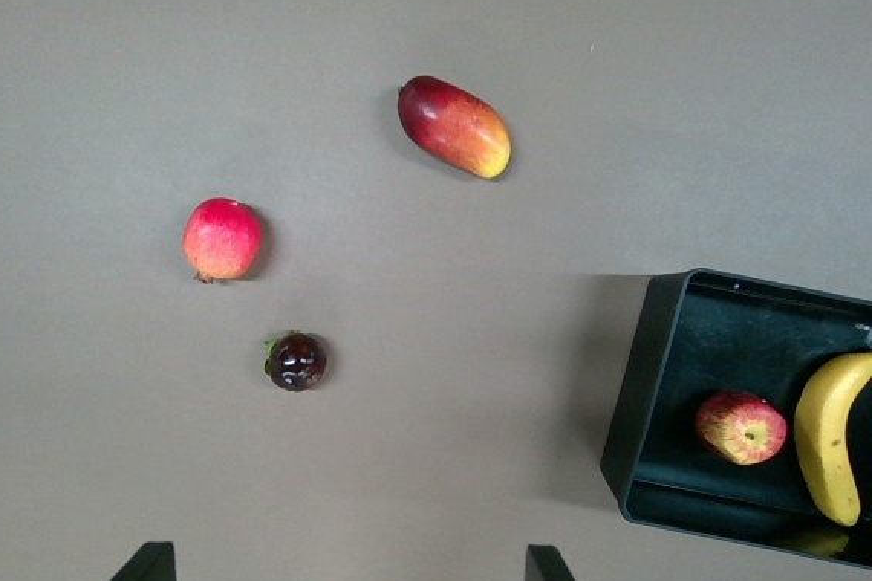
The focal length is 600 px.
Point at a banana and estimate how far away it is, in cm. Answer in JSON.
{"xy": [822, 410], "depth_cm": 59.2}
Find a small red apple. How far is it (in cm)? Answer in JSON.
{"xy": [738, 425], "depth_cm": 57.1}
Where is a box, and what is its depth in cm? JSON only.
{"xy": [713, 331], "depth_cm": 61.9}
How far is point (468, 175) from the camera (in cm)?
60.4
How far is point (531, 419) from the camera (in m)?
0.645
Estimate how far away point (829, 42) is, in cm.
56.7
